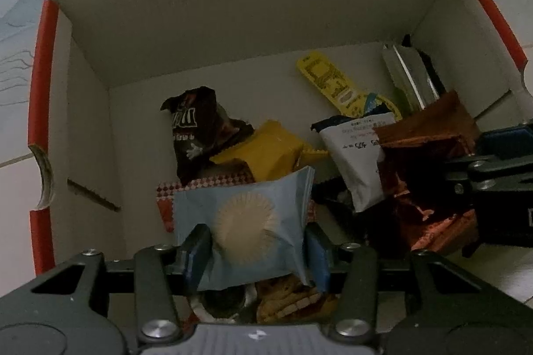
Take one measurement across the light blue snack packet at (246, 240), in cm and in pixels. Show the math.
Real size ≈ 4.5 cm
Opposite edges: (243, 185), (249, 282)
Size in pixels = √((249 - 243)² + (282 - 185)²) = 97 px
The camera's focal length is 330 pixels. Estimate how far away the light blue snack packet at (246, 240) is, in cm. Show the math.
Depth = focal length · real size / size in pixels = 330 · 4.5 / 97 = 15.3 cm
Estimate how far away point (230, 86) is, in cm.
24.2
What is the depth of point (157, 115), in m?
0.232
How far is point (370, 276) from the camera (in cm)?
8.2
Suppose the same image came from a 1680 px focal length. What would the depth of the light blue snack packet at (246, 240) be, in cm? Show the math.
Depth = focal length · real size / size in pixels = 1680 · 4.5 / 97 = 77.9 cm
